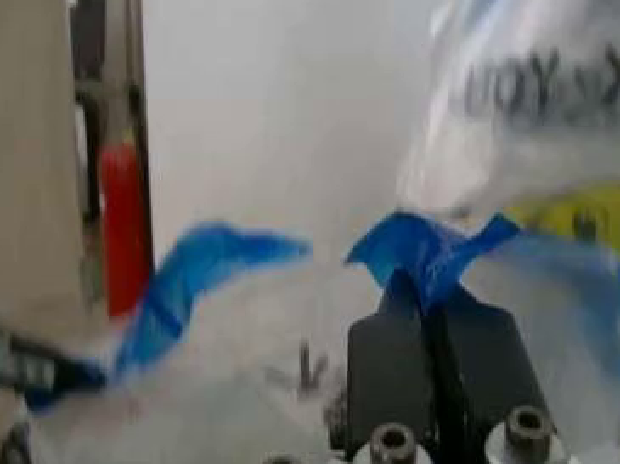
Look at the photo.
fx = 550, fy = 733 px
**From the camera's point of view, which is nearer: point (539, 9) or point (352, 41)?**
Looks like point (539, 9).

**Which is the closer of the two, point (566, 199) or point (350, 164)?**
Point (566, 199), I think.

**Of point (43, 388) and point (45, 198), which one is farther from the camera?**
Point (45, 198) sits farther back.

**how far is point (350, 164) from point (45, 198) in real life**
Around 1798mm.

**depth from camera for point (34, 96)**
Roughly 2056mm from the viewpoint.

